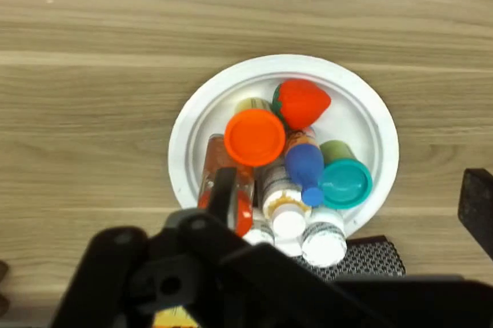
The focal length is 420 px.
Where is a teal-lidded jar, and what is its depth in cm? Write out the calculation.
Pixel: (347, 181)
Edges: (346, 144), (346, 209)
Apparent size = 209 - 144 = 65 px
Physical size ~ 5.9 cm
Distance from the camera = focal length * physical size / apparent size = 420 * 5.9 / 65 = 38.1 cm
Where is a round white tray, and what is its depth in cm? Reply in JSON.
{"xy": [357, 123], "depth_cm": 39.7}
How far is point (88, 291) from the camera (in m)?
0.089
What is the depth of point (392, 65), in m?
0.384
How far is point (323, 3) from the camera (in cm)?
35.7
